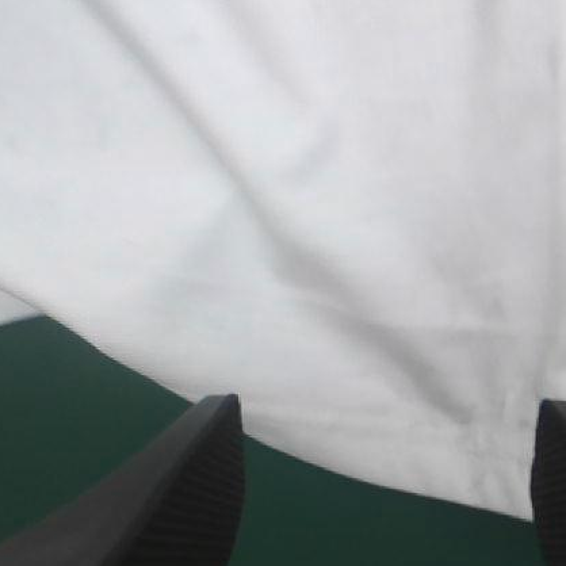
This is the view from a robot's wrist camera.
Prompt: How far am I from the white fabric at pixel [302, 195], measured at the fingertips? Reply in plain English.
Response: Straight-line range from the fingertips to the white fabric at pixel [302, 195]: 9.3 centimeters.

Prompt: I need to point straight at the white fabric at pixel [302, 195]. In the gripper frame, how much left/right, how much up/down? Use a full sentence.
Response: The gripper should go 2.4 centimeters to the left and 2.4 centimeters up.

